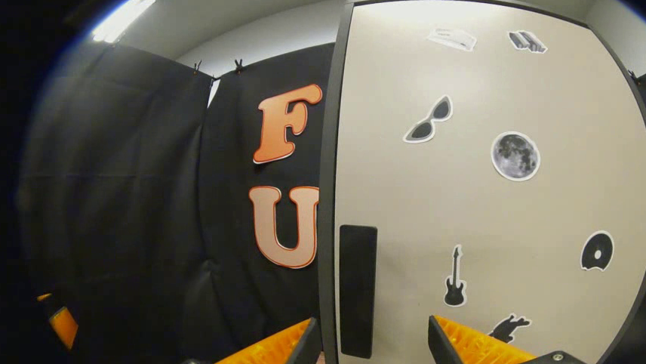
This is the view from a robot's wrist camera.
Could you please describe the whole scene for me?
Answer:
A pale door-like panel with a dark frame and a long black handle fills the right side, decorated with black, white and grey cutouts such as sunglasses, a moon and a guitar. To the left, black fabric hangs as a backdrop with large orange-edged letters F and U on it. Orange and black gripper fingers reach in from the bottom edge, and a bright ceiling light shows at the top left.
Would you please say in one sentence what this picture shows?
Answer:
It shows a gripper's view of a light-coloured panel covered in cutout pictures, next to black hanging fabric with large letters on it.
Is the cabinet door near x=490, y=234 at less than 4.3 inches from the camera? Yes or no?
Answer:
No.
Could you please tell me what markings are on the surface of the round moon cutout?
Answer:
It has mottled dark and light grey patches.
